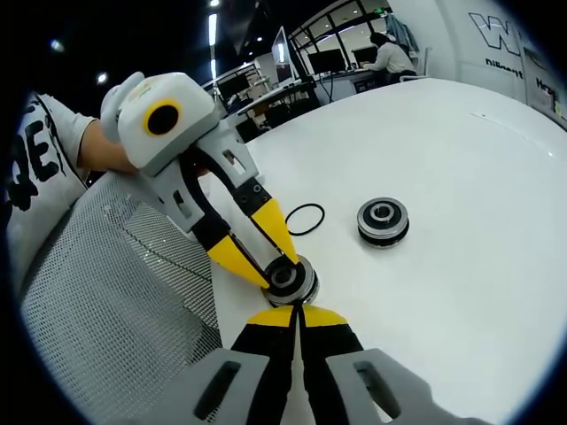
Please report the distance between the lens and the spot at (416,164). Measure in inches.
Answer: About 7.2 inches from the camera.
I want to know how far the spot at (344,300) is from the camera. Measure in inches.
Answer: Depth: 4.6 inches.
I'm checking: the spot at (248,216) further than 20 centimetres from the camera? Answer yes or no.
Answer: no
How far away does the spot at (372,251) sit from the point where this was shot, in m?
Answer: Its depth is about 0.136 metres.
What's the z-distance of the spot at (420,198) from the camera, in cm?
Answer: Somewhere near 14.9 centimetres.
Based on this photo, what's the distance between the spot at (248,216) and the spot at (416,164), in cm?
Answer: It comes to 20.0 centimetres.
